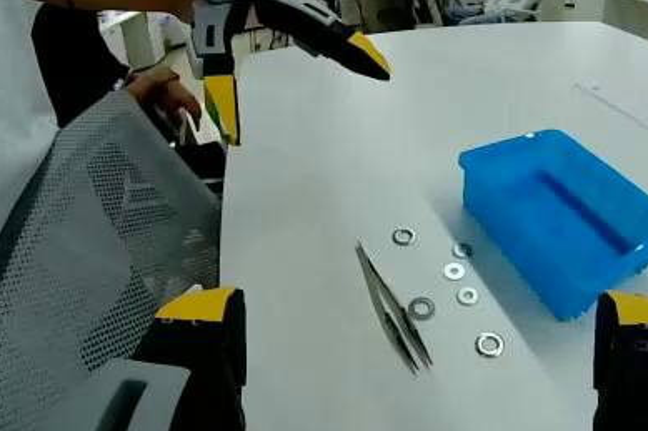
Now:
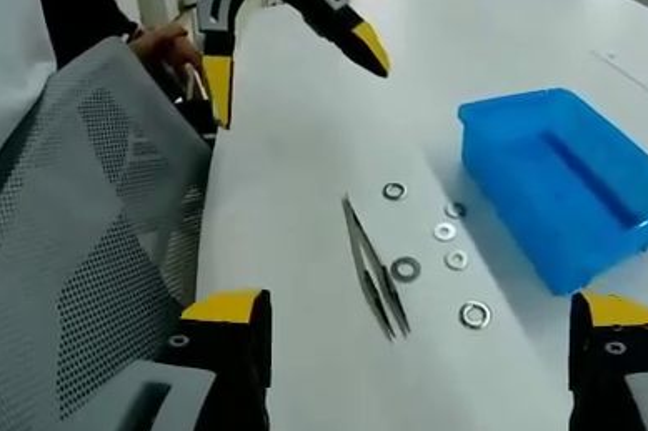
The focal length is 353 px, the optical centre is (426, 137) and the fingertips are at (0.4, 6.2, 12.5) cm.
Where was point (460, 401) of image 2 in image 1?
[480, 425]
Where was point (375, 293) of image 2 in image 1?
[396, 332]
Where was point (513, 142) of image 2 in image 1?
[511, 183]
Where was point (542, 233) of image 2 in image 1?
[543, 266]
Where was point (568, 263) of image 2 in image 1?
[570, 291]
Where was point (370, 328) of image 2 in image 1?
[395, 365]
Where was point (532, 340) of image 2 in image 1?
[542, 363]
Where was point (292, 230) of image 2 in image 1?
[308, 276]
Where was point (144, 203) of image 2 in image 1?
[148, 248]
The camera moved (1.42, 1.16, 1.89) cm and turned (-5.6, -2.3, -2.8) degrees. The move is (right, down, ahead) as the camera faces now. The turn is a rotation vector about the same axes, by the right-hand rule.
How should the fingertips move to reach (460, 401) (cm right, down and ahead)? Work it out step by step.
In image 1: (480, 425)
Lens distortion: too large to triangulate
Depth ≈ 15.1 cm
Right of the camera ≈ 1.8 cm
Down from the camera ≈ 14.4 cm
Offset = (right, down, depth) - fingertips = (1.8, 14.4, 15.1) - (0.4, 6.2, 12.5) = (1.4, 8.2, 2.6) cm
Would closing now pinch that exact spot? no
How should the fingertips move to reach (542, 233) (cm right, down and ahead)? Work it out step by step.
In image 1: (543, 266)
Lens distortion: too large to triangulate
Depth ≈ 20.7 cm
Right of the camera ≈ 7.2 cm
Down from the camera ≈ 6.1 cm
Offset = (right, down, depth) - fingertips = (7.2, 6.1, 20.7) - (0.4, 6.2, 12.5) = (6.8, -0.1, 8.2) cm
Would closing now pinch that exact spot? no
